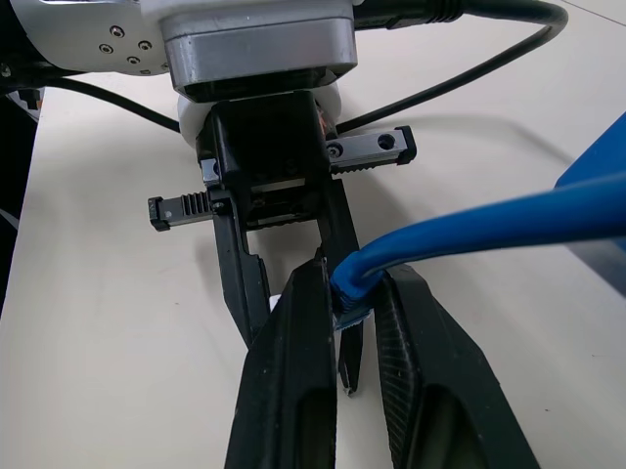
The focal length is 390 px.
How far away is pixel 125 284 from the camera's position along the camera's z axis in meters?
0.19

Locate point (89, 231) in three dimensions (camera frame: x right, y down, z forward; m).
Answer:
(-0.122, -0.001, 0.213)

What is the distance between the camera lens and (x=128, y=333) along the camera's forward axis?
0.567ft

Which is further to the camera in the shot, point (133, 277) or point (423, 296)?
point (133, 277)

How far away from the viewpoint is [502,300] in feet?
0.52

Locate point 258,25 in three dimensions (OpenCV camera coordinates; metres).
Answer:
(-0.011, -0.045, 0.083)

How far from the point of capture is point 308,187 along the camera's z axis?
0.13 meters

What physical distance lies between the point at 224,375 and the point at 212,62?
0.12 meters

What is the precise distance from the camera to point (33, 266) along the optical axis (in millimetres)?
202

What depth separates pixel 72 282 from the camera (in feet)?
0.64

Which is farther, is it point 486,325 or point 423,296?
point 486,325

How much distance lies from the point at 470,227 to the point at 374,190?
0.490 feet

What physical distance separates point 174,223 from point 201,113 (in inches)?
1.80

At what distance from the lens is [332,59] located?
88mm

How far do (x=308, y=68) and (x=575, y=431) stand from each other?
5.62 inches

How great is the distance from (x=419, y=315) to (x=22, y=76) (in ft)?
0.54

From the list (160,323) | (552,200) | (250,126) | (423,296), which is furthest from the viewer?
(160,323)

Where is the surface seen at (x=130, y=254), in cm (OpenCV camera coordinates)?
(-9.3, 1.1, 19.9)

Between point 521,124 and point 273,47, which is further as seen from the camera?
point 521,124

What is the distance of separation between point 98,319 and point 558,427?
192mm

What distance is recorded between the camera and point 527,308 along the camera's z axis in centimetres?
15.4

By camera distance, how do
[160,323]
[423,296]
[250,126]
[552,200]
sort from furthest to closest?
[160,323]
[250,126]
[423,296]
[552,200]

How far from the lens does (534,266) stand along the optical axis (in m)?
0.17
